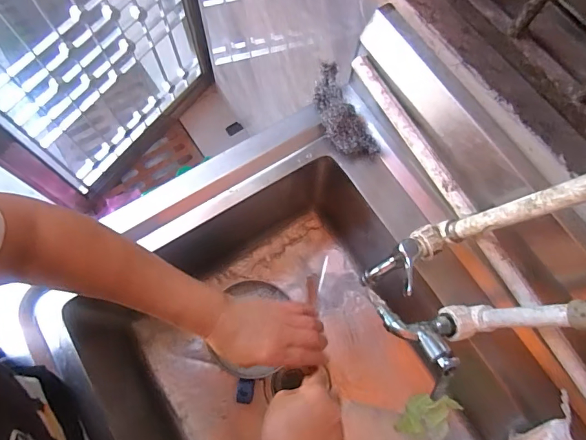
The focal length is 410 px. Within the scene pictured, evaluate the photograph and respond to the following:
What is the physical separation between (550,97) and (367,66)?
0.21 metres

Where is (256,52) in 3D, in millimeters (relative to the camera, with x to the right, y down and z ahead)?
(-127, -585, 1423)

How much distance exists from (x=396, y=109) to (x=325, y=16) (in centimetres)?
26.5

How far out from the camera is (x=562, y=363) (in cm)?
44.6

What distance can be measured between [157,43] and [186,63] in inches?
6.85

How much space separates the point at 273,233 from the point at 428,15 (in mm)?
416

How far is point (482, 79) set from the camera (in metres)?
0.49

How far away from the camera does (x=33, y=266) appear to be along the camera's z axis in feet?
1.13

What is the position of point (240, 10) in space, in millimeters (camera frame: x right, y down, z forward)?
(-164, -643, 1250)

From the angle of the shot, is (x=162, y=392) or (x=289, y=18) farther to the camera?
(x=289, y=18)

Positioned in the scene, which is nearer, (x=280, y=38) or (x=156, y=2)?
(x=156, y=2)

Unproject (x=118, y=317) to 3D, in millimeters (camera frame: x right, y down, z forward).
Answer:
(-275, 153, 636)

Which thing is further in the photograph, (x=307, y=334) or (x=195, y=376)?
(x=195, y=376)

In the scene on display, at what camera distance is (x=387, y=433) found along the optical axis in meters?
0.68

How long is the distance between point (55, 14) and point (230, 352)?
84.4 cm

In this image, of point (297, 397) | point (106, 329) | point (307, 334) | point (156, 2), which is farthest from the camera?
point (156, 2)

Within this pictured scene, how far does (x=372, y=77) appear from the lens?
1.671 ft

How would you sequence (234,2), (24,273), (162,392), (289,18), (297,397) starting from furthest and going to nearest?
1. (289,18)
2. (234,2)
3. (162,392)
4. (297,397)
5. (24,273)

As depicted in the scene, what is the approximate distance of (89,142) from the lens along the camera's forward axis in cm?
139.3

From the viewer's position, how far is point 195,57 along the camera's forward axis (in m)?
1.34

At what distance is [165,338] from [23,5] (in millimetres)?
709

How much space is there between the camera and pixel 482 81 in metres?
0.49

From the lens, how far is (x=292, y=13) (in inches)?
52.05
